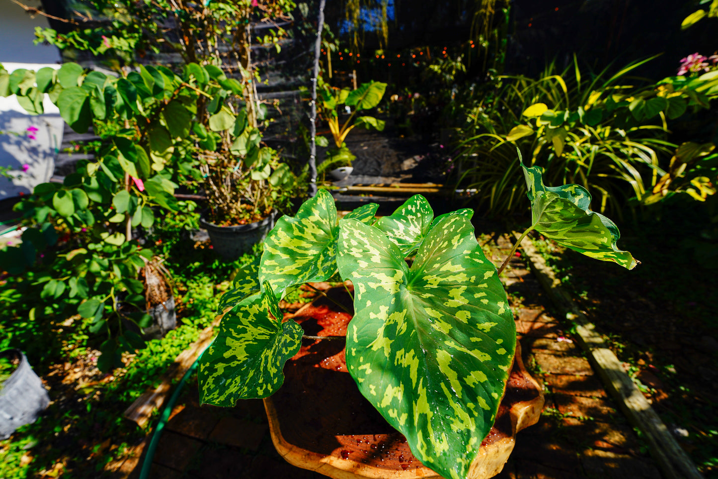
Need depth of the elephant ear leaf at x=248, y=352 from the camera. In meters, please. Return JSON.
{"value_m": 0.575}

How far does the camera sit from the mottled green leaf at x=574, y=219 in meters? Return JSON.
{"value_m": 0.512}

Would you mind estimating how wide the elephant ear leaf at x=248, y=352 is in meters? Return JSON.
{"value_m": 0.119}

